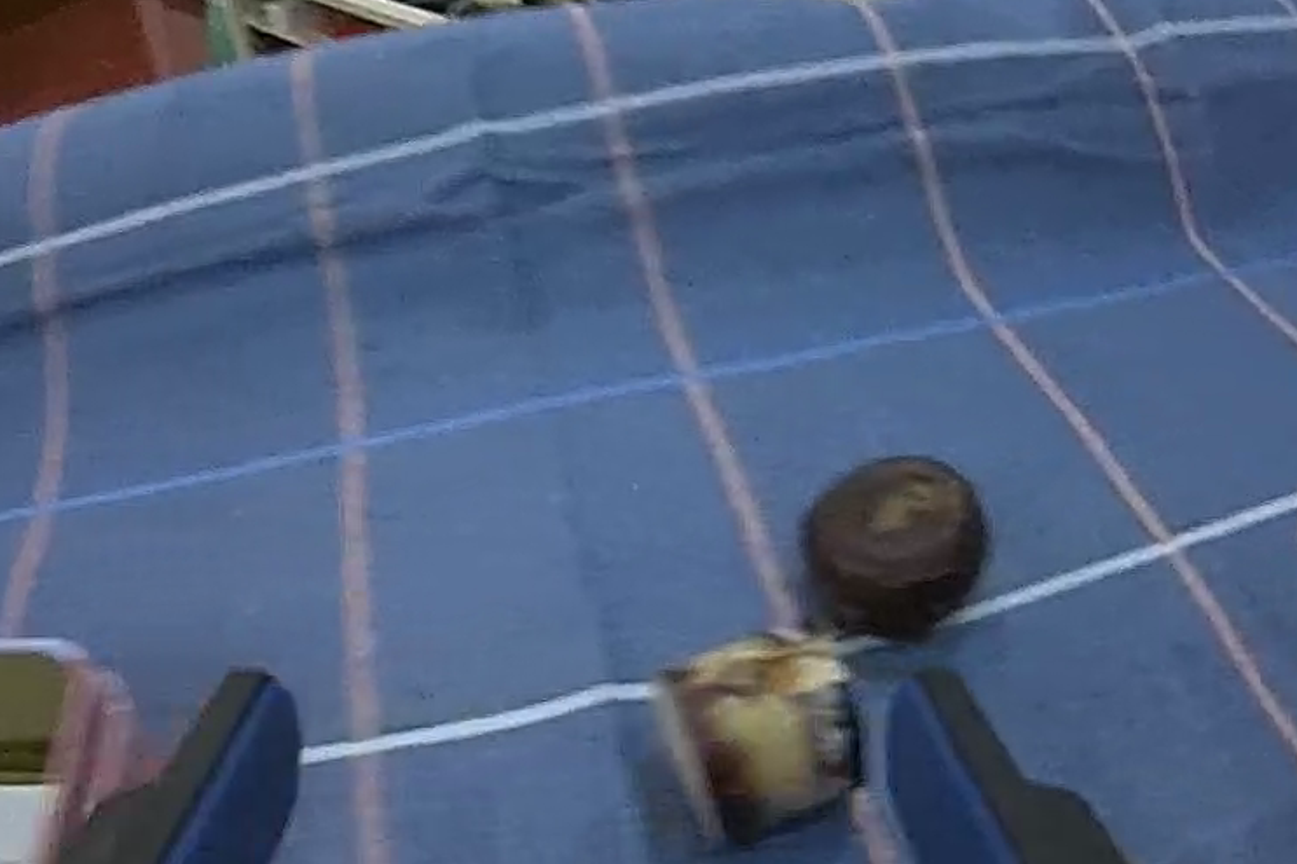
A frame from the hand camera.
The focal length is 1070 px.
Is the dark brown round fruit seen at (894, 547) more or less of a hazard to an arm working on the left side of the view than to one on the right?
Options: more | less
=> less
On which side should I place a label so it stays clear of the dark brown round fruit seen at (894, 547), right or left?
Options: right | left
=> left
